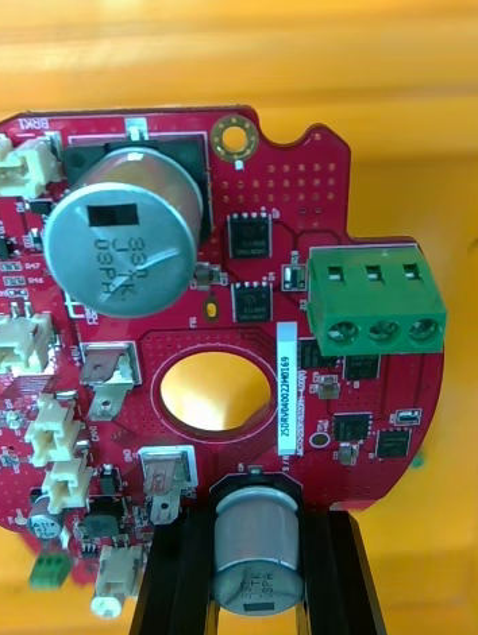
[request] Estimate the camera's range to pixel column 12, row 611. [centimetres]
[reply] 31.0 cm
[request] What is the distance between the camera and pixel column 224, row 50? [centimetres]
[reply] 16.7 cm
[request] Guess how far pixel column 413, row 517 is from the lens. [centimetres]
[reply] 28.0 cm
[request] Estimate the camera's range to pixel column 450, row 46. [centimetres]
[reply] 16.3 cm
